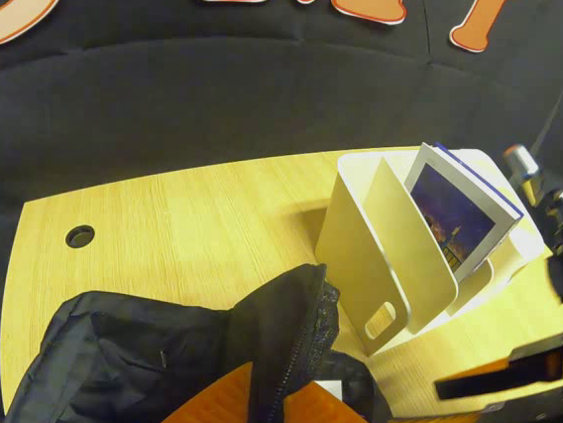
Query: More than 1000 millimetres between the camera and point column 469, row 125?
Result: no
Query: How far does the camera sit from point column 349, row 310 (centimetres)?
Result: The depth is 44 centimetres.
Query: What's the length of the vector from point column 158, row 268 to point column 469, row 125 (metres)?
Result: Somewhere around 0.85 metres.
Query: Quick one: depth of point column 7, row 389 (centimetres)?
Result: Close to 25 centimetres.
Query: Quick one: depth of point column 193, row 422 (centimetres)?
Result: Somewhere near 8 centimetres.
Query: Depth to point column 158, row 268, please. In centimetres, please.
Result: It's 46 centimetres away.
